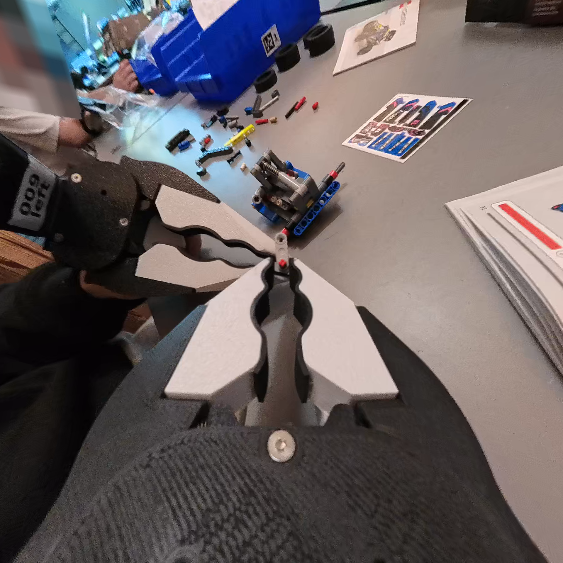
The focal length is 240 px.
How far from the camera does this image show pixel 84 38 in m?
3.750

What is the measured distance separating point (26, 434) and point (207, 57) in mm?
550

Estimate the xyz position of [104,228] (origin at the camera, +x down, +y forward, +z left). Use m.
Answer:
(-0.034, 0.153, 0.115)

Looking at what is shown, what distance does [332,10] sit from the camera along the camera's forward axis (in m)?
0.495

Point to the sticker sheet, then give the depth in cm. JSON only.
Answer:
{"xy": [405, 127], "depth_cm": 22.8}

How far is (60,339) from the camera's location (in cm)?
24.9

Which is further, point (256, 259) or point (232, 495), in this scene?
point (256, 259)

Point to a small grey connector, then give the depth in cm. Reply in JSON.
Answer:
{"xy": [281, 248], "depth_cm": 14.7}

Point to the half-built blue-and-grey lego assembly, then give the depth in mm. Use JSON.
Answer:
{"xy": [292, 192], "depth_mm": 199}

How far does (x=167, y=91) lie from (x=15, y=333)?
32.41 inches

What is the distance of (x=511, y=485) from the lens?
9.8 centimetres

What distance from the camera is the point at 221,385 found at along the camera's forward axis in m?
0.065

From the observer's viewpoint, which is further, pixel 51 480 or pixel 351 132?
pixel 351 132

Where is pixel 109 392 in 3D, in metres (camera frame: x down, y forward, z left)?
(0.113, 0.241, 0.176)

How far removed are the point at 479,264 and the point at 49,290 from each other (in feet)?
1.154

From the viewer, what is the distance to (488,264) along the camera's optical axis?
140 mm

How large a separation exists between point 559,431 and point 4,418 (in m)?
0.349

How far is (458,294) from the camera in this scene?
140mm

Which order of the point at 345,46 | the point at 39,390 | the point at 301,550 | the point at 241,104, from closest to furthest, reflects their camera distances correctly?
the point at 301,550 → the point at 39,390 → the point at 345,46 → the point at 241,104

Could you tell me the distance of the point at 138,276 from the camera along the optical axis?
156 millimetres
